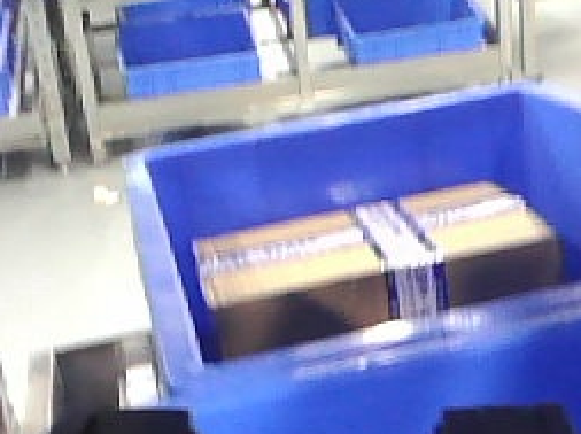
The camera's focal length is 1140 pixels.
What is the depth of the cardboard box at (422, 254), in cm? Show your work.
Physical size ~ 24.0 cm
Opposite edges: (206, 300), (550, 227)
Size in pixels = sqrt((550 - 206)**2 + (300 - 227)**2) = 352 px
Depth = focal length * physical size / size in pixels = 1140 * 24.0 / 352 = 77.7 cm
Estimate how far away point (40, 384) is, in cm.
83.7
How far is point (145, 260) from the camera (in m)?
0.655
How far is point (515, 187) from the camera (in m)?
0.931
